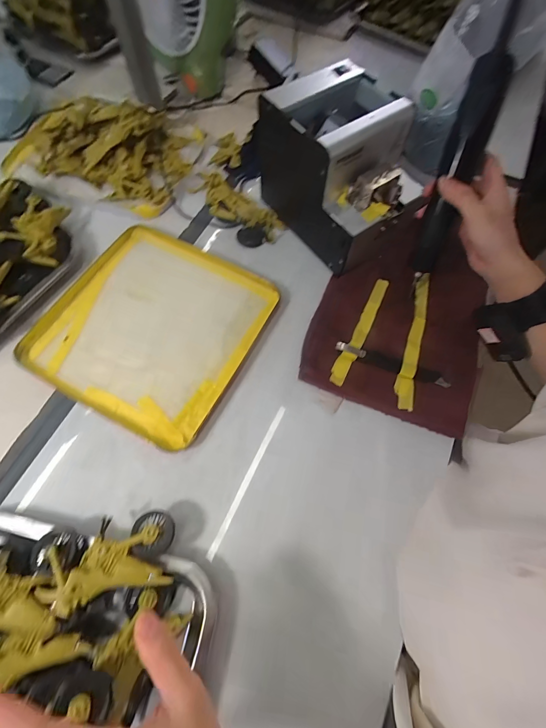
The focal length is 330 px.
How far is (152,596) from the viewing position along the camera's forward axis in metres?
0.28

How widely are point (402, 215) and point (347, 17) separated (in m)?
0.65

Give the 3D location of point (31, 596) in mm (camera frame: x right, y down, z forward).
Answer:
(-199, 191, 268)

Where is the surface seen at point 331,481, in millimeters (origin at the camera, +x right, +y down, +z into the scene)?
(64, 129, 359)

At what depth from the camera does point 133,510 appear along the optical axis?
327mm

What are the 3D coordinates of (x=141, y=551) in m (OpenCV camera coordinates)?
(-0.116, 0.166, 0.288)

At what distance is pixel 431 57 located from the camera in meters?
0.44

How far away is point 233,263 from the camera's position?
43.7 cm

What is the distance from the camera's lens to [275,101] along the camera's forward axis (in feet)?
1.32

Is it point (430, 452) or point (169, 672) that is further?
point (430, 452)

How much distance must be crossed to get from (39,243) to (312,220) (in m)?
0.33

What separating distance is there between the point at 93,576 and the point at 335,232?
41.6cm

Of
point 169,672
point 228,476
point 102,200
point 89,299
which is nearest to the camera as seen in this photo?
point 169,672

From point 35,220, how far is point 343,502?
1.644 ft

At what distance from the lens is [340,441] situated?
0.37 meters

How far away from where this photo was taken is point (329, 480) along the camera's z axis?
360 millimetres

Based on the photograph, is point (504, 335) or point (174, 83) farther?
point (174, 83)

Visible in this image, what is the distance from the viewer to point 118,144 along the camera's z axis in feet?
1.58

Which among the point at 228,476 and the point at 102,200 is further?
the point at 102,200

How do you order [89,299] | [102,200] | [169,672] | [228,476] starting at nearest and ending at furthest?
[169,672] → [228,476] → [89,299] → [102,200]

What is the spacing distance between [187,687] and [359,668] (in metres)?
0.18

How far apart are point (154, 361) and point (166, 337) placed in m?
0.04

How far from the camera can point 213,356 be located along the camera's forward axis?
0.39 m
